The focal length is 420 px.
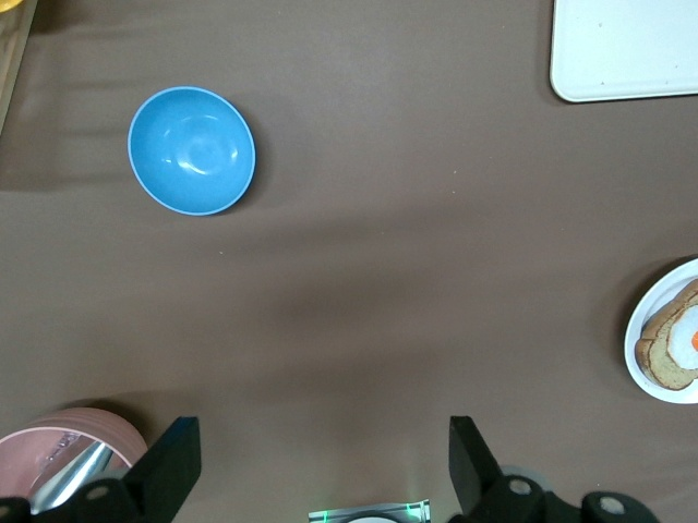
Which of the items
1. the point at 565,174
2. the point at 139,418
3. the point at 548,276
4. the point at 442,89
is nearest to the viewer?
the point at 442,89

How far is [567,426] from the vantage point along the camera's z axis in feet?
2.100

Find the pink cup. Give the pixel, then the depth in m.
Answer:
(67, 459), 0.563 m

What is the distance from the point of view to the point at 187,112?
473 millimetres

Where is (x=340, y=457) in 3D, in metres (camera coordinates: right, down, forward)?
(-0.017, 0.290, 0.639)

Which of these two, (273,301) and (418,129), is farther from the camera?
(273,301)

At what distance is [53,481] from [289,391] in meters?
0.327

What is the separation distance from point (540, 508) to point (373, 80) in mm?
480

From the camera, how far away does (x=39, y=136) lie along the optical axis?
494 mm

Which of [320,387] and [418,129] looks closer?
[418,129]

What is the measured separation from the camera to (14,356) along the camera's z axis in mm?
573

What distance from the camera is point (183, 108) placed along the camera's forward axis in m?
0.469

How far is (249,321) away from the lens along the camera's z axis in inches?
22.45

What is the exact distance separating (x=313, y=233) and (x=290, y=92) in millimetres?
170

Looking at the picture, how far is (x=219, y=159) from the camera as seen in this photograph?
499mm

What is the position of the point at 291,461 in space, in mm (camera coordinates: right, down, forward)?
(-92, 296, 638)

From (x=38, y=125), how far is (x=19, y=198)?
9.4cm

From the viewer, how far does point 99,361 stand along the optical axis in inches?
22.79
